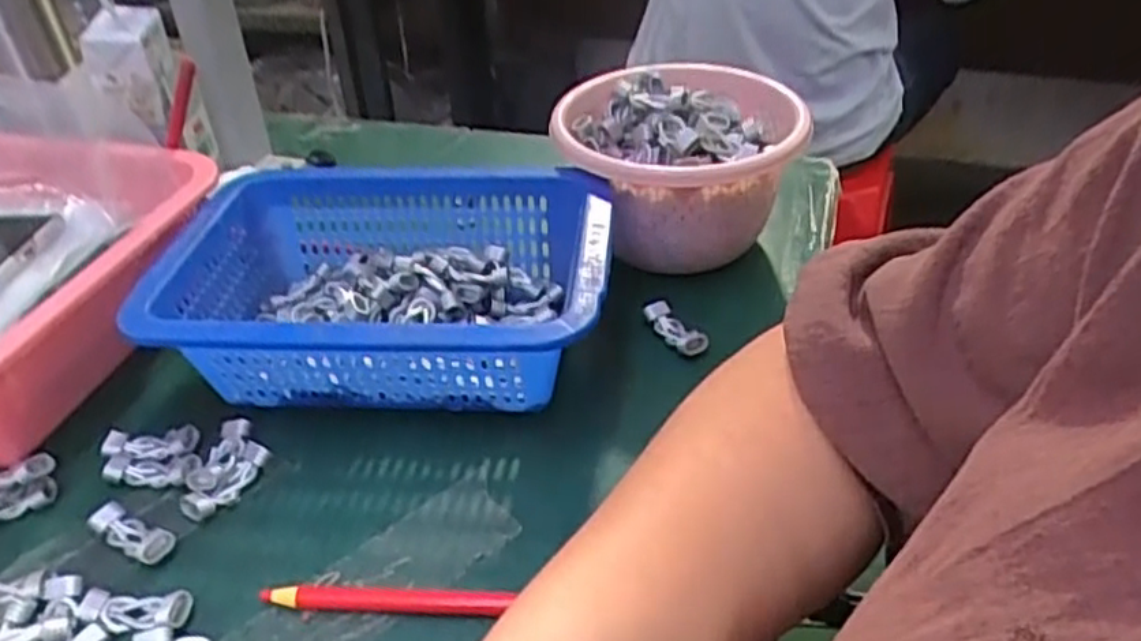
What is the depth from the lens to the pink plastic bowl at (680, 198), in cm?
51.9
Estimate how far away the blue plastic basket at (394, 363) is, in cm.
44.9
